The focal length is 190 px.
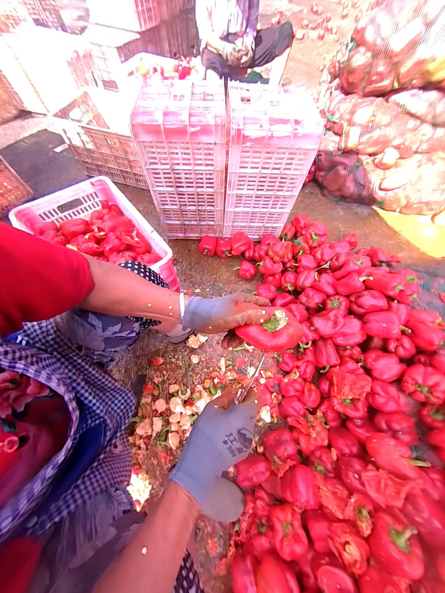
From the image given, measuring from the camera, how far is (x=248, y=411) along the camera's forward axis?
0.259 m

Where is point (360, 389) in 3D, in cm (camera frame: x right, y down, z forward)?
(40.2, 27.2, 55.4)

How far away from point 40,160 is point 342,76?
6.718ft

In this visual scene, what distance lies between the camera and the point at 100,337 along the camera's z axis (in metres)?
0.365

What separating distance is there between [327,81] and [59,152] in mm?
2231

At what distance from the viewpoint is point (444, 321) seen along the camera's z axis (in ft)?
2.071

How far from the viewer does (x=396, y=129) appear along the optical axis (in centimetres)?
97.7

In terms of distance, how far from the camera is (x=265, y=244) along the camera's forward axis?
0.904 m

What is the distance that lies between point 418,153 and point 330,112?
532mm

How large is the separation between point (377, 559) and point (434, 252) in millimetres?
1338

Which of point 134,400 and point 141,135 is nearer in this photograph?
point 134,400

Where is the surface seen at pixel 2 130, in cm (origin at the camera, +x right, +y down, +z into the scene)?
(-170.0, -128.5, 146.8)

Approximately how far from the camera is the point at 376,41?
82.4 cm

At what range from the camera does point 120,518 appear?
289 mm

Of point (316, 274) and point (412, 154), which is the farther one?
point (412, 154)

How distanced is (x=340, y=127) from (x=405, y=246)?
0.757 metres

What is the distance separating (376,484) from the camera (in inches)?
17.38

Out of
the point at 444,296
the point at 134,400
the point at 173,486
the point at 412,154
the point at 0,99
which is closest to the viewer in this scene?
the point at 173,486

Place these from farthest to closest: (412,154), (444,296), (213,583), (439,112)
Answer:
(412,154)
(439,112)
(444,296)
(213,583)

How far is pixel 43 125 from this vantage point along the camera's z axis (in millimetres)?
1518

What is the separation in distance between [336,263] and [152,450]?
95.2 cm

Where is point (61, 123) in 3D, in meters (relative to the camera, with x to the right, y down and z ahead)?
(-0.857, -0.922, 1.012)

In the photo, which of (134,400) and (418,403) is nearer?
(134,400)
